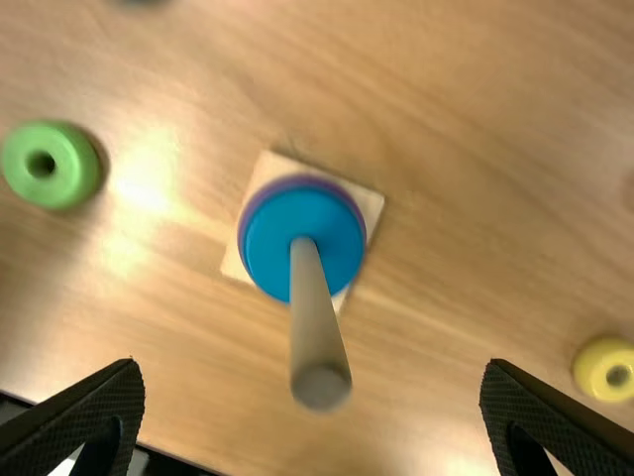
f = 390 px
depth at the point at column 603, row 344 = 28.4 cm
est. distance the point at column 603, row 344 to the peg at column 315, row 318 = 28.8 cm
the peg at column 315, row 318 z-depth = 10.6 cm
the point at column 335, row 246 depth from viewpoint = 21.8 cm
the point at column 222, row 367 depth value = 28.6 cm
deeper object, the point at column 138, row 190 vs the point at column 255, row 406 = The point at column 255, row 406
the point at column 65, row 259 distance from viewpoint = 26.2 cm
